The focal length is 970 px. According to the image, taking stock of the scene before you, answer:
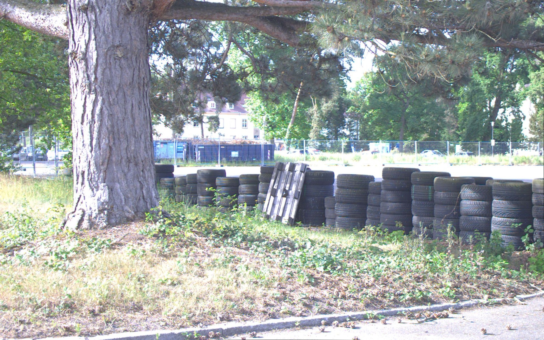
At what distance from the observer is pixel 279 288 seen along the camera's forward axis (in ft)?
28.5

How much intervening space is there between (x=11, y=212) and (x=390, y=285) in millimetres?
10193

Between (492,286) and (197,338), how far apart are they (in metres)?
3.55

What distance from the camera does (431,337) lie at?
25.4 feet

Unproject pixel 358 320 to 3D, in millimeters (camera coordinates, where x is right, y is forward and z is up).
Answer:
(747, 8187, -1285)

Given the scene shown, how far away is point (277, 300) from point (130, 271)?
1.51 metres

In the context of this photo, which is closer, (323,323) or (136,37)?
(323,323)

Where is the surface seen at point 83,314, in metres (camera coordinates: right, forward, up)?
(-1.48, 7.67, -1.16)

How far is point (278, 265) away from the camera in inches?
379

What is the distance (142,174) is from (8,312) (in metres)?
3.60

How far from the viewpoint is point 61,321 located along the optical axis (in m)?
7.46

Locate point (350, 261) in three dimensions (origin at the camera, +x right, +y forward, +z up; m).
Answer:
(0.86, 10.36, -1.00)

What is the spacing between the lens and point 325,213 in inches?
701

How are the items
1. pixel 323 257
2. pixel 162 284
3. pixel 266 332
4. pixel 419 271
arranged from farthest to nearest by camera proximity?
pixel 323 257 > pixel 419 271 > pixel 162 284 > pixel 266 332

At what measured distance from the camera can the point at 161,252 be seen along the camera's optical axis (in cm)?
969

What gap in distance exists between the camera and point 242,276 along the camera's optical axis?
354 inches

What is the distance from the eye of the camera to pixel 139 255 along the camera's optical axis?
9477 mm

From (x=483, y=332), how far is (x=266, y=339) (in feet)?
6.00

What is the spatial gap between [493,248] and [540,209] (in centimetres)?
213

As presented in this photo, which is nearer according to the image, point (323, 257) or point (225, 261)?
point (225, 261)

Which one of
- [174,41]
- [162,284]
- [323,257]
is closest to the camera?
[162,284]

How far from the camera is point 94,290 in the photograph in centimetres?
808

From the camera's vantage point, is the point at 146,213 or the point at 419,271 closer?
the point at 419,271
